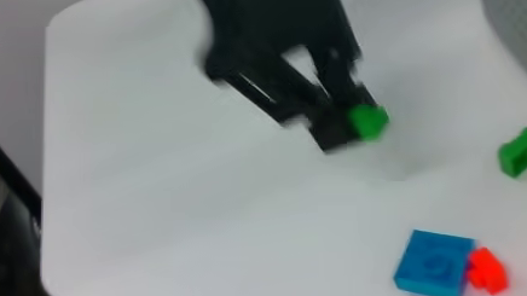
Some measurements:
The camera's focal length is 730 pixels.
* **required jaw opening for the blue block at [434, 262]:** 31 mm
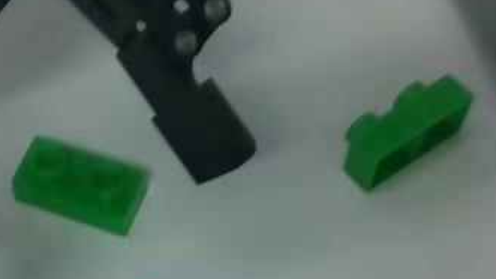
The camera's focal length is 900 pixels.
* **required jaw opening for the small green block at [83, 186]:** 17 mm
